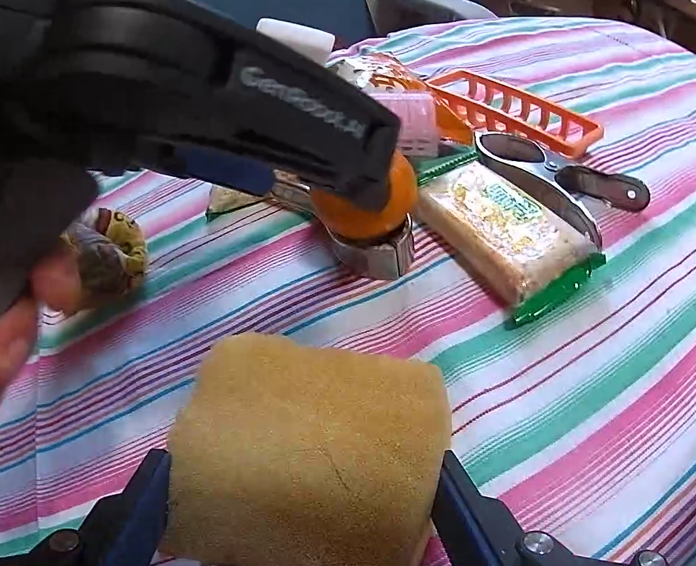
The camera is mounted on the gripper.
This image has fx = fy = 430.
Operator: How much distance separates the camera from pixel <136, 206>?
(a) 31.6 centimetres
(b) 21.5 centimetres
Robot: (a) 31.6 centimetres
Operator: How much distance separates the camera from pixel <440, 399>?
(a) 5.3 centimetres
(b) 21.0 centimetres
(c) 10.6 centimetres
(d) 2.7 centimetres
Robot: (c) 10.6 centimetres
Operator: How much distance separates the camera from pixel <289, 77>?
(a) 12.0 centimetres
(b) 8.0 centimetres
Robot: (b) 8.0 centimetres
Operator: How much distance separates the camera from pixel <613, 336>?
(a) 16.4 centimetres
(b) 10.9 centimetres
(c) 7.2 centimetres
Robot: (a) 16.4 centimetres
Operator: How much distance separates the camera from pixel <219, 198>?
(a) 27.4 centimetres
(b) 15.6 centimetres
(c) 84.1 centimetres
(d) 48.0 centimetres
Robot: (a) 27.4 centimetres
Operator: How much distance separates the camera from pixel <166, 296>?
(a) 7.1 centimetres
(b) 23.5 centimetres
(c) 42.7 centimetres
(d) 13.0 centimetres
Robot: (b) 23.5 centimetres
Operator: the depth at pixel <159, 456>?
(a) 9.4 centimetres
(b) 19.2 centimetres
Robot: (a) 9.4 centimetres
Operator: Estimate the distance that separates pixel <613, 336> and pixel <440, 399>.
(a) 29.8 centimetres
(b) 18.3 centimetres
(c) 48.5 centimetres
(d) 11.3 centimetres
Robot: (d) 11.3 centimetres
